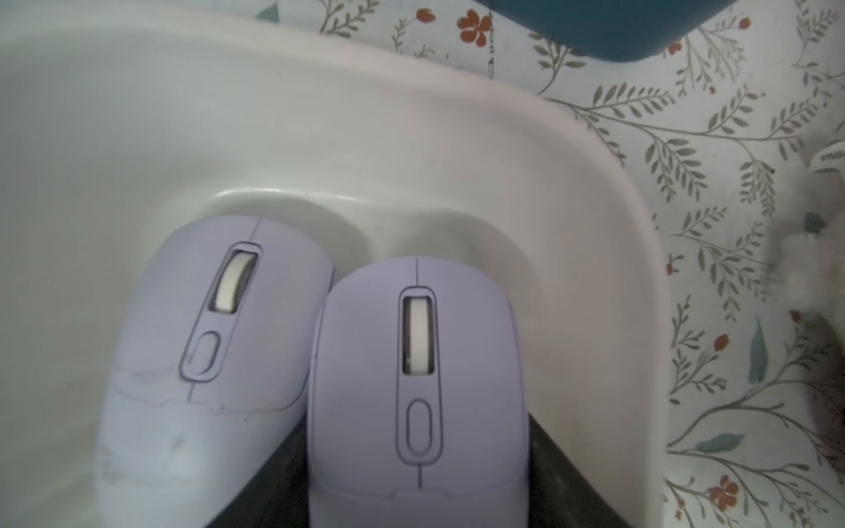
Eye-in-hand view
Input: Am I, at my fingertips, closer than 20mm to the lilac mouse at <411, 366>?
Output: nope
